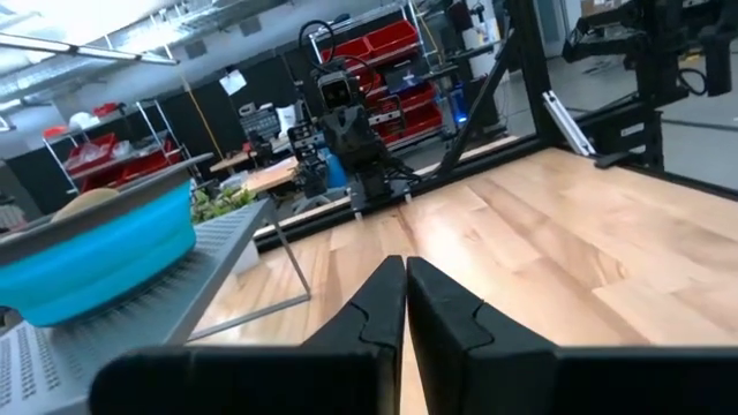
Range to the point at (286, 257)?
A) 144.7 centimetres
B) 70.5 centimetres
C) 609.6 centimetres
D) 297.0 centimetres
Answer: B)
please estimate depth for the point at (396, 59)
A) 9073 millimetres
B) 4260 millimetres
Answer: B)
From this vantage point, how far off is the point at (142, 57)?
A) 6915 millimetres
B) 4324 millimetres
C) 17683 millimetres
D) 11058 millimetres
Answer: B)
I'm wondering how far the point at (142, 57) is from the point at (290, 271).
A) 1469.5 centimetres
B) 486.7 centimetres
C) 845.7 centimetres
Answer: B)
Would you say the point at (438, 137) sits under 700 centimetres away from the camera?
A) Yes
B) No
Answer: A)
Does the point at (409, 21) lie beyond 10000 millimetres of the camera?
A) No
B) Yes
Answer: A)
